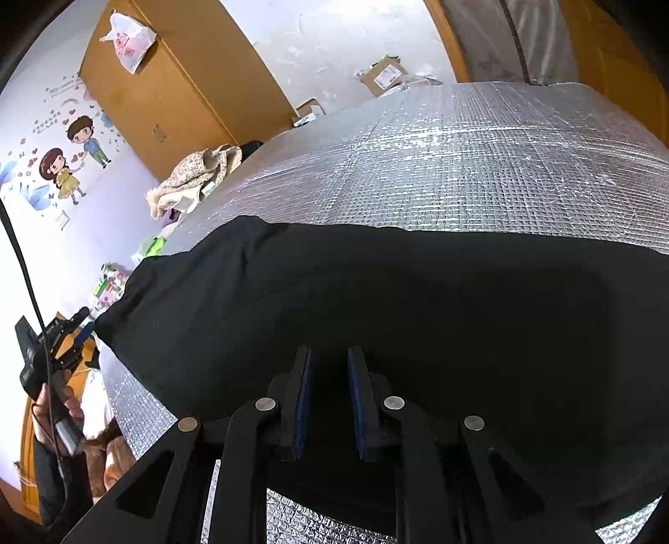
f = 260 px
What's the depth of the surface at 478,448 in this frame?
Roughly 2.0 inches.
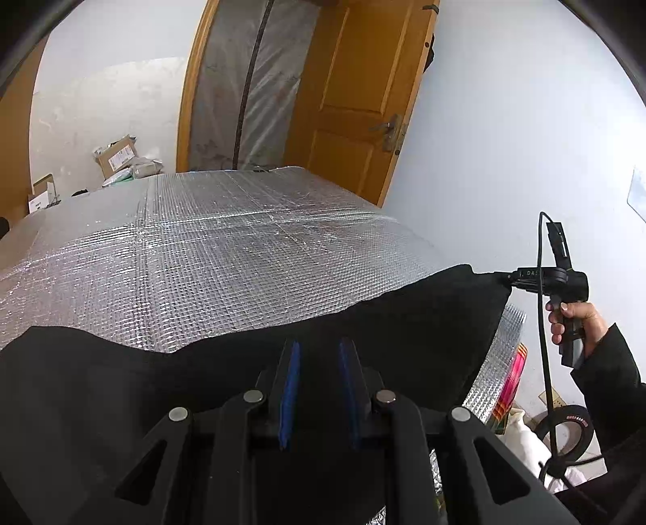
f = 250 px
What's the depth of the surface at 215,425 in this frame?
Roughly 2.5 inches.
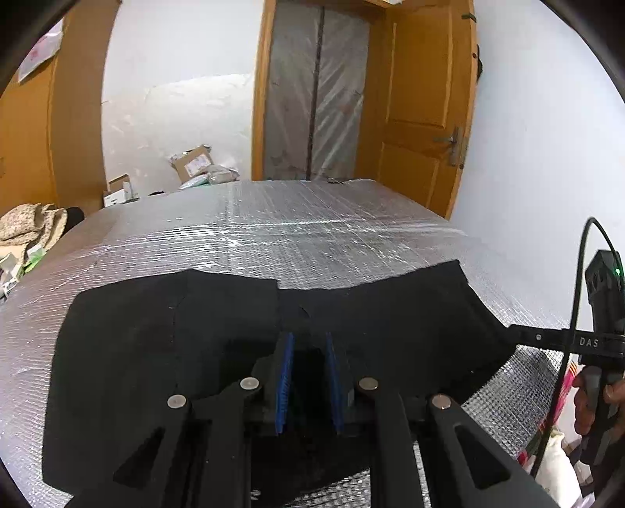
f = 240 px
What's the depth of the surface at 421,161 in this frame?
Roughly 40.6 inches.
